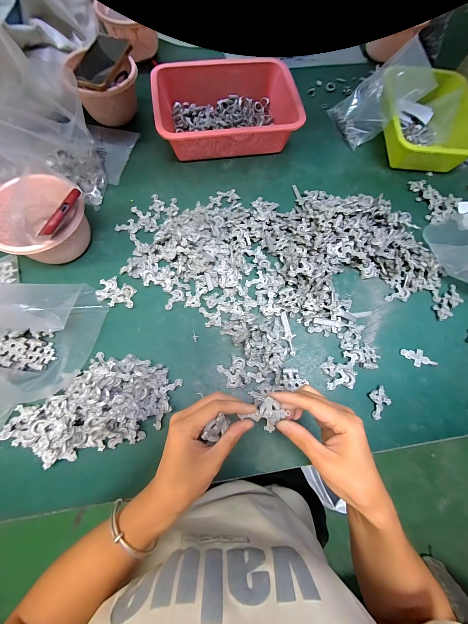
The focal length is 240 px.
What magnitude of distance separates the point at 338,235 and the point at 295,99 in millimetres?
326

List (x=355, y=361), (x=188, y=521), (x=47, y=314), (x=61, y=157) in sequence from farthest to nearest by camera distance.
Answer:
1. (x=61, y=157)
2. (x=355, y=361)
3. (x=47, y=314)
4. (x=188, y=521)

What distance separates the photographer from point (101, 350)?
1.285ft

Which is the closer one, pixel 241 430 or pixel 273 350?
pixel 241 430

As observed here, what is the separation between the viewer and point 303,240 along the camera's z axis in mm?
438

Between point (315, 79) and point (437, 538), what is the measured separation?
1.68m

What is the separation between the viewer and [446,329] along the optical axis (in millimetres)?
428

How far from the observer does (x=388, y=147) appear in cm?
56.8

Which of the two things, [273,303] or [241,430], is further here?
[273,303]

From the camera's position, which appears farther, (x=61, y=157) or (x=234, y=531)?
(x=61, y=157)

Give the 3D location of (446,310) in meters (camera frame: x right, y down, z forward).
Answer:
(0.392, -0.003, 0.437)

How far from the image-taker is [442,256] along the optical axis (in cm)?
43.1

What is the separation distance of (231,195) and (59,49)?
18.95 inches

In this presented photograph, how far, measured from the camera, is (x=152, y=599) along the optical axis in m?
0.18

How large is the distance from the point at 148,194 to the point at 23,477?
20.67 inches

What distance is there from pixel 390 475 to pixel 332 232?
45.23 inches

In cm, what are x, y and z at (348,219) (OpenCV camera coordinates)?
(21.3, -17.1, 43.8)

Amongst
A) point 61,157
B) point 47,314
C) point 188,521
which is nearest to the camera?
point 188,521

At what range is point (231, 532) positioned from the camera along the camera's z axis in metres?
0.25

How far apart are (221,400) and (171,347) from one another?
0.20 m

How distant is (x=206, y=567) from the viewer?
19.6 cm

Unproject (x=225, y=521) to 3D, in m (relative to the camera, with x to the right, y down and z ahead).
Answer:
(-0.010, 0.241, 0.272)

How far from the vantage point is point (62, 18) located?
50.0 centimetres
